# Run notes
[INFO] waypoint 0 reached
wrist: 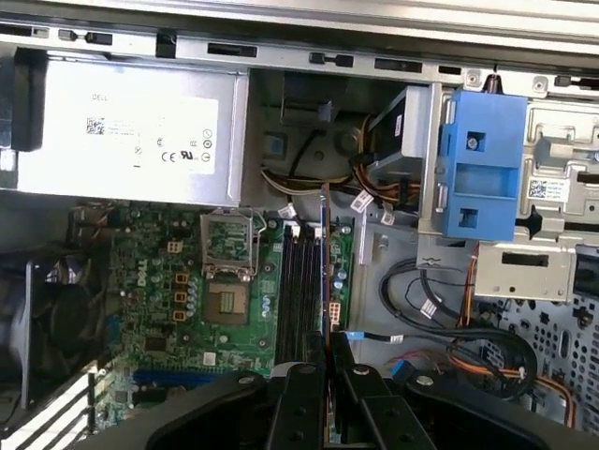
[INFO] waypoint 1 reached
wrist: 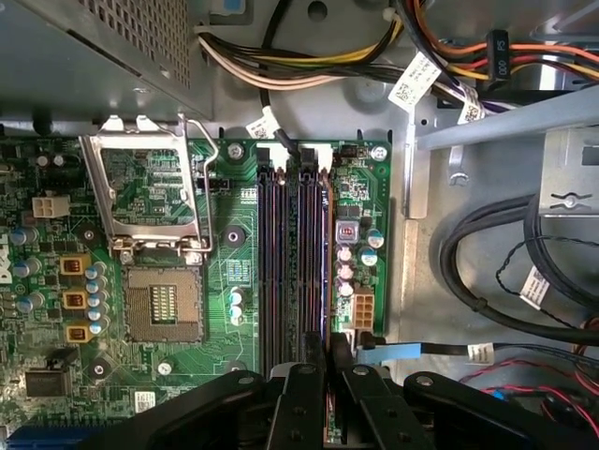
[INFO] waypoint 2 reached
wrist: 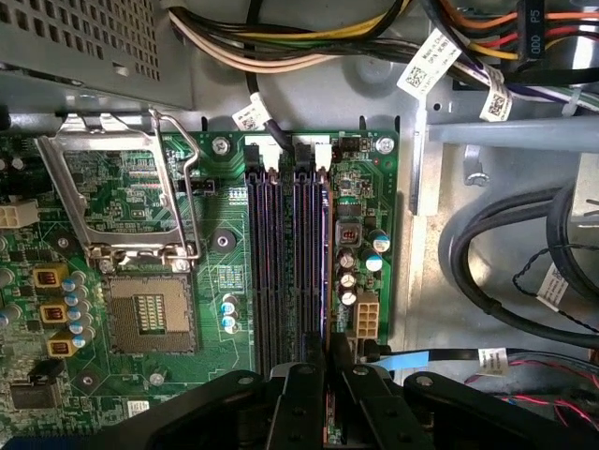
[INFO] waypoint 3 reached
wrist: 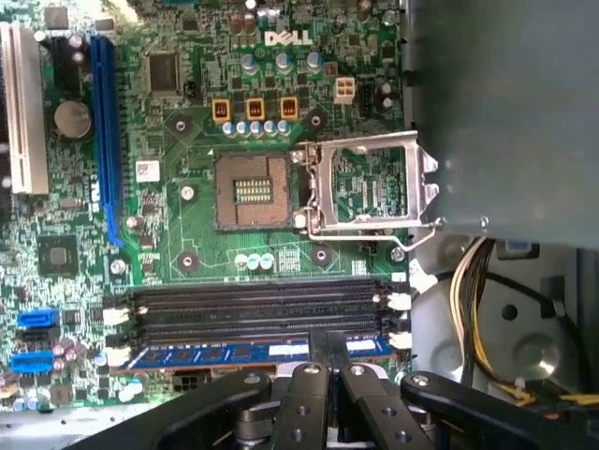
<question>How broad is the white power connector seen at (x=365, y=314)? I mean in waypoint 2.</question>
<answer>1.2 centimetres</answer>
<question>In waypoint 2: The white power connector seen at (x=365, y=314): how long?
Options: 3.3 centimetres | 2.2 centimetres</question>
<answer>2.2 centimetres</answer>
